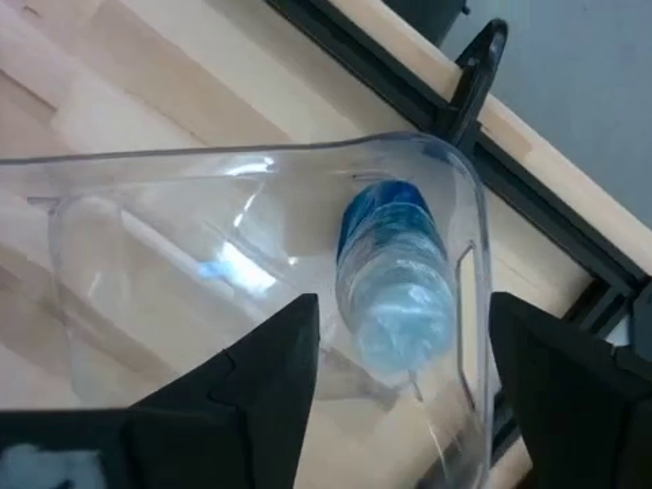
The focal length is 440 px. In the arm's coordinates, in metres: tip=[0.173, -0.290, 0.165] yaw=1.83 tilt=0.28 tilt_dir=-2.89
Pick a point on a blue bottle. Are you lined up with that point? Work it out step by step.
Blue bottle: pixel (395, 277)
Going straight down, the gripper lands at: (414, 315)
Error right in the image ≈ -0.004 m
Error up in the image ≈ 0.009 m
Image right, in the arm's axes = (cos(yaw), sin(yaw)) = (cos(1.83), sin(1.83)) = (-0.256, 0.967)
Image up, in the arm's axes = (-sin(yaw), cos(yaw)) = (-0.967, -0.256)
Move = error right × image right + error up × image up = -0.004 × (-0.256, 0.967) + 0.009 × (-0.967, -0.256) = (-0.008, -0.006) m
Target = tip + move = (0.173, -0.290) + (-0.008, -0.006) = (0.165, -0.296) m
Length of the move = √((-0.008)² + (-0.006)²) = 0.010 m
Lined up (within 0.02 m)? 0.010 < 0.02, so yes
